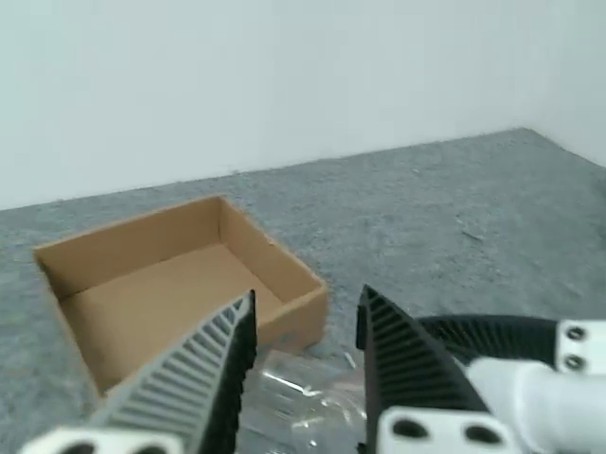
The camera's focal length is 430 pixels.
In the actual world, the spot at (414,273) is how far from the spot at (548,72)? The distance is about 579mm.
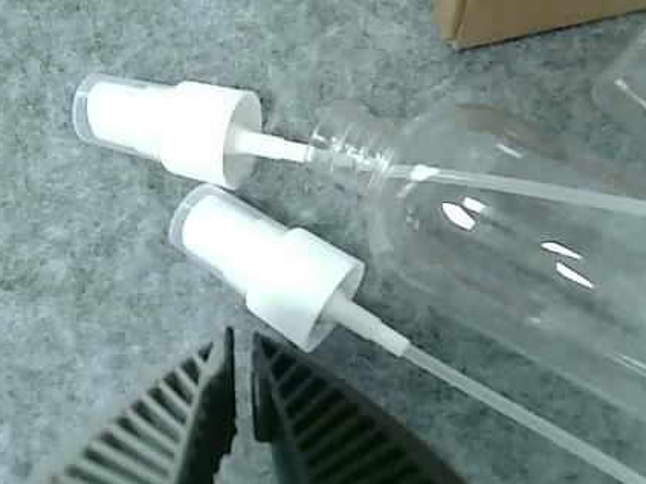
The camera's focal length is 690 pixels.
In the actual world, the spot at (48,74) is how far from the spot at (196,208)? The distance is about 66mm.
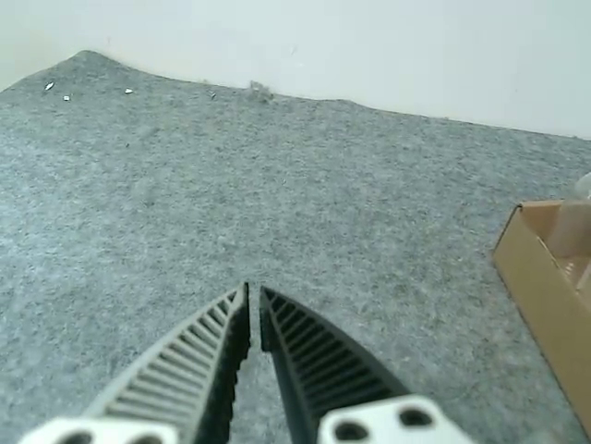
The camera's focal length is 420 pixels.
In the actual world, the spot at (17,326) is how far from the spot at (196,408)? The distance is about 292mm.
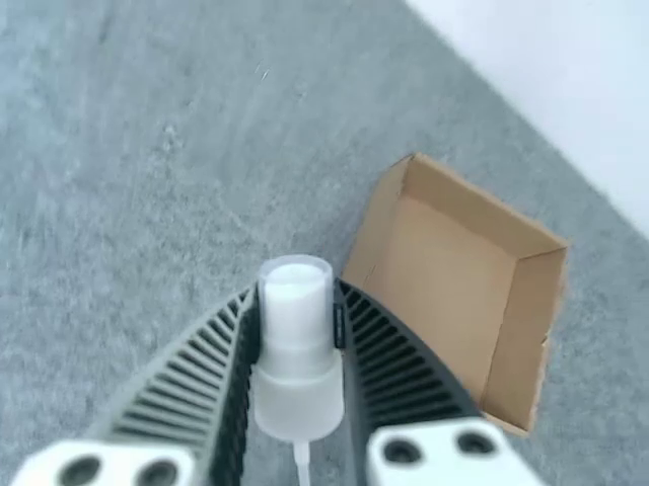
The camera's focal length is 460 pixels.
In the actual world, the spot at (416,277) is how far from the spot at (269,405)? The distance is about 237mm.
